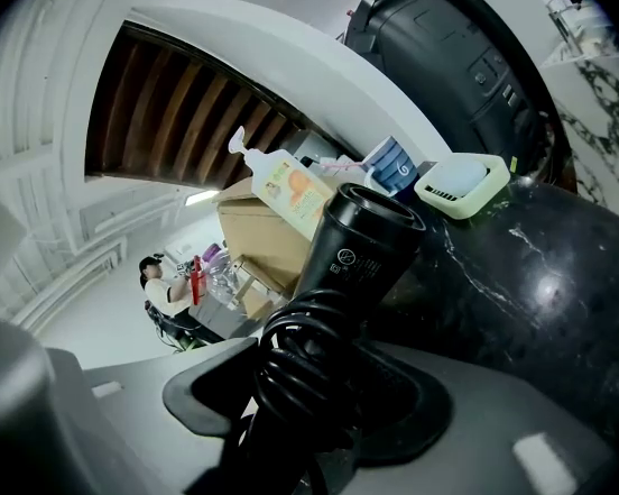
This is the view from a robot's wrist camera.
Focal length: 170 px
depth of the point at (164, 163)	1.357m.
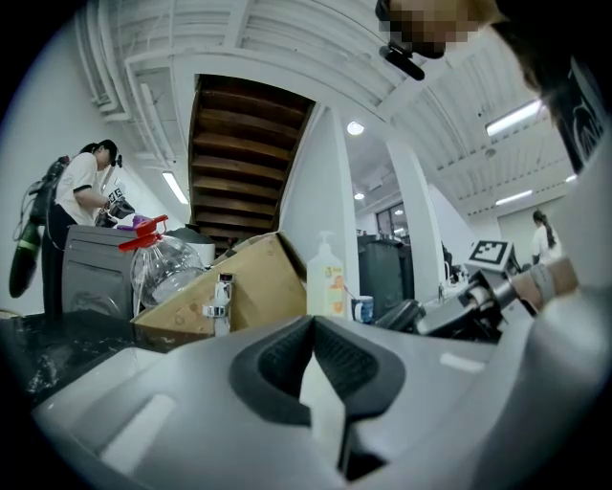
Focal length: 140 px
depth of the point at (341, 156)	1.035m.
